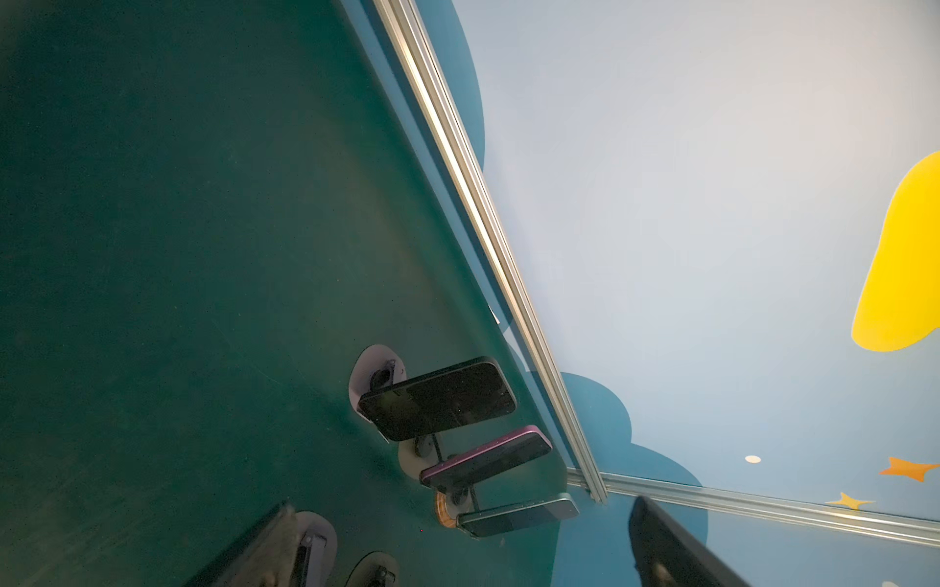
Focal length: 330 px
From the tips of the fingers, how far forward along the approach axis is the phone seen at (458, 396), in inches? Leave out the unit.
7.2
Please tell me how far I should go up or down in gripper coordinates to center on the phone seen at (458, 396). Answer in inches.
4.1 down
